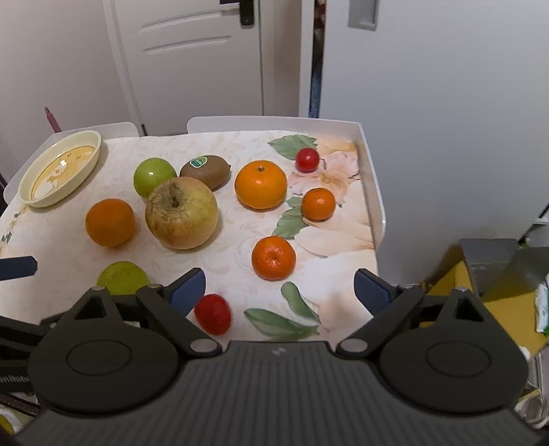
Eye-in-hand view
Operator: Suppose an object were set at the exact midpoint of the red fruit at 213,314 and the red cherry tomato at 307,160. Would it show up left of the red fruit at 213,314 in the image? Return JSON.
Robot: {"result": "no"}
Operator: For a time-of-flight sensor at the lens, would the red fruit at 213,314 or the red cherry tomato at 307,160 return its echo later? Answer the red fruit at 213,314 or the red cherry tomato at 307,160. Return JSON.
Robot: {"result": "the red cherry tomato"}
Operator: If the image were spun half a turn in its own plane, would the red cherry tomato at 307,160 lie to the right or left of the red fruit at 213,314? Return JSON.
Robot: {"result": "left"}
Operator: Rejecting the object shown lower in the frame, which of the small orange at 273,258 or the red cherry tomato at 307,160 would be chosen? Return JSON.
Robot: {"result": "the red cherry tomato"}
